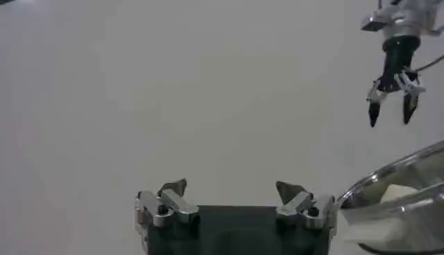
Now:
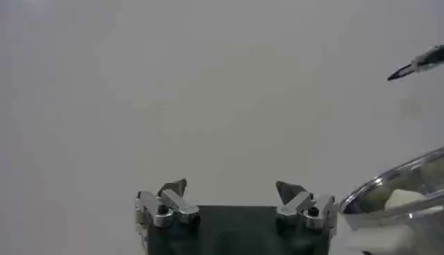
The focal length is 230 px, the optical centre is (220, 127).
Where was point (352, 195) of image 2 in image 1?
[349, 191]
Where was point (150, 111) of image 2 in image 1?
[151, 112]
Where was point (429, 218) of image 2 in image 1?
[419, 211]
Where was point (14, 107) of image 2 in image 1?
[19, 109]
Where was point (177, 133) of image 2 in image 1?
[179, 133]
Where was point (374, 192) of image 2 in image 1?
[370, 187]
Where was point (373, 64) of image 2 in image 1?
[369, 62]
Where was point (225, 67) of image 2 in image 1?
[225, 68]
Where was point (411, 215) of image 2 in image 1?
[403, 208]
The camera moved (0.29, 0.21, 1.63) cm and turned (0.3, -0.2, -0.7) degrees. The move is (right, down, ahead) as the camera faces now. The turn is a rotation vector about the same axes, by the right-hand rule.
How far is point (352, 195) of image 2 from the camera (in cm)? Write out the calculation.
Match in image 1: (349, 191)
Lens distortion: small
With the camera's turn undone = (349, 191) rotated by (-0.3, 0.2, 0.7) degrees = (349, 194)
Disparity in x = 349 − 352 = -3 px, too small to triangulate
Estimated depth ≈ 48.8 cm
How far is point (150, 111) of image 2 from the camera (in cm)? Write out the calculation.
Match in image 1: (151, 112)
Lens distortion: small
With the camera's turn undone = (151, 112) rotated by (-0.3, 0.2, 0.7) degrees = (152, 112)
Disparity in x = 152 − 150 = 2 px, too small to triangulate
Estimated depth ≈ 71.6 cm
